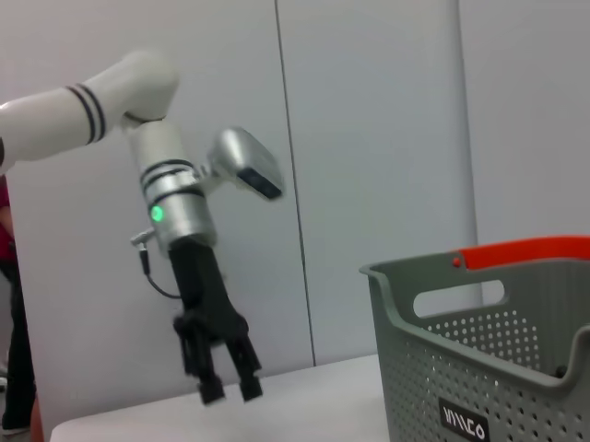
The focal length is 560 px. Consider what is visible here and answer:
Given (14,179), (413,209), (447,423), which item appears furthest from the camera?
(413,209)

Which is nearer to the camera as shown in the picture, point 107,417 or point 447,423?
point 447,423

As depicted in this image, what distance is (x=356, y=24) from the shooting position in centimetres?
87.4

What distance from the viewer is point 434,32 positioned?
35.51 inches

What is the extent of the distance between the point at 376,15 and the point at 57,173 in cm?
53.4

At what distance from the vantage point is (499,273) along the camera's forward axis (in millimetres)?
603

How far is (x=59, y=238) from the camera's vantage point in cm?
79.9

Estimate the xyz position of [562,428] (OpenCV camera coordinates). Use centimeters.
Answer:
(14.4, 11.3, 31.0)

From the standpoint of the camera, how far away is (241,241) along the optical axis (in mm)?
859

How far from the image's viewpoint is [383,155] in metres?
0.900

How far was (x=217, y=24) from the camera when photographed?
0.827 meters

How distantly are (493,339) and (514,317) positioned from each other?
0.034 metres

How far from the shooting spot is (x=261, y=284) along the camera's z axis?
87.1cm

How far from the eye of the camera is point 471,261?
0.597m

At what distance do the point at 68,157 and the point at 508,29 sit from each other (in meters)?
0.642

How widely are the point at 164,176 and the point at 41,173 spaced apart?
279mm

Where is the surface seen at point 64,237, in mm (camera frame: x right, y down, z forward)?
(-335, 21, 800)

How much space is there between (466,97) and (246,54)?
359 mm

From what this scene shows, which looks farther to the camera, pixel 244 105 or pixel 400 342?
pixel 244 105

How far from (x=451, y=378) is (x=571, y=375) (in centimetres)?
11.9

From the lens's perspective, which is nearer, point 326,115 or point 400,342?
point 400,342

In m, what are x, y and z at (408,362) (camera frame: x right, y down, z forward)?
(0.089, 0.115, 0.462)

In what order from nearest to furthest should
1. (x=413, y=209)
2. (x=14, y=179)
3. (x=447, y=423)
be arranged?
1. (x=447, y=423)
2. (x=14, y=179)
3. (x=413, y=209)
